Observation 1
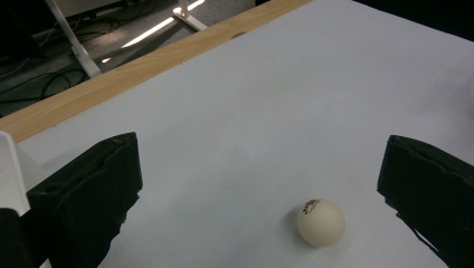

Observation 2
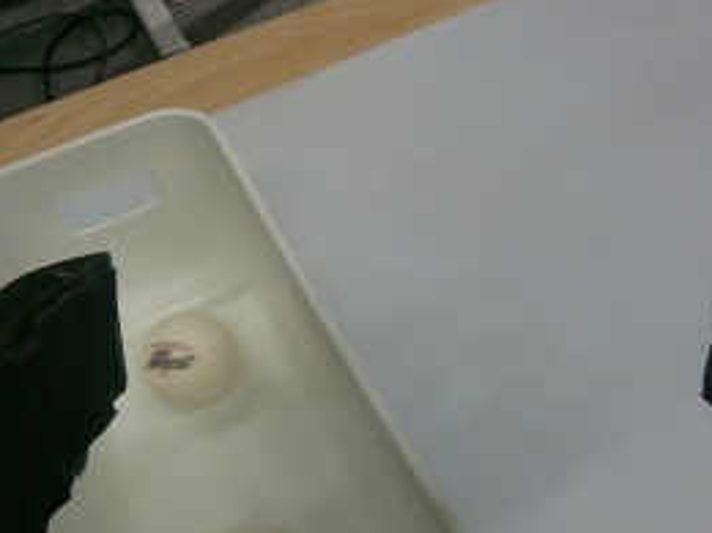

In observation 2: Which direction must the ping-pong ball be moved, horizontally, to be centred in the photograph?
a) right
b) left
a
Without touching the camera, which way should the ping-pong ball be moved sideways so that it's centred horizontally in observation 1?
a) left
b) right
a
